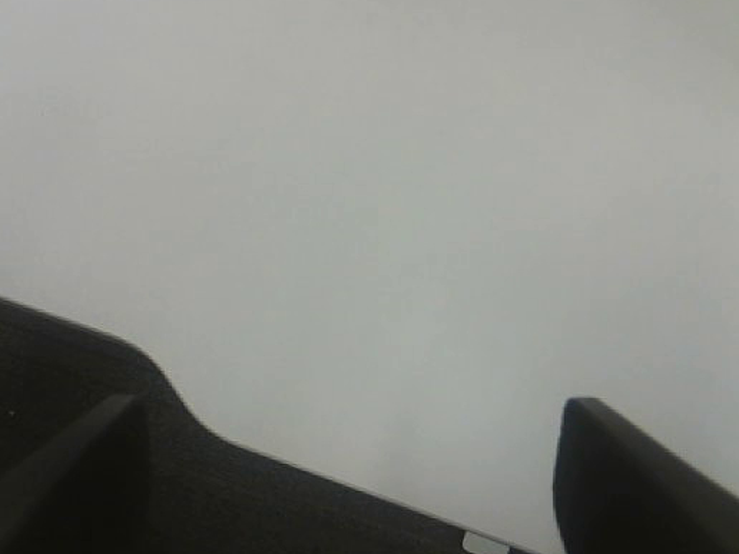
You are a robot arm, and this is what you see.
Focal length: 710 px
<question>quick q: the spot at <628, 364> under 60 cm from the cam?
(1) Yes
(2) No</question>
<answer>1</answer>
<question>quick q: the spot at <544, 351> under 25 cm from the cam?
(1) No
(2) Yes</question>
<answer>1</answer>
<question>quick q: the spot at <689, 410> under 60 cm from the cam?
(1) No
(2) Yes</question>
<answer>2</answer>
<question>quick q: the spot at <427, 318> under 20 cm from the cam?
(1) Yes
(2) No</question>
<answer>2</answer>
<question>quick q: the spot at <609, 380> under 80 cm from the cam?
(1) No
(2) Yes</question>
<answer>2</answer>
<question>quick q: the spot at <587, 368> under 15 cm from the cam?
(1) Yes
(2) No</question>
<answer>2</answer>
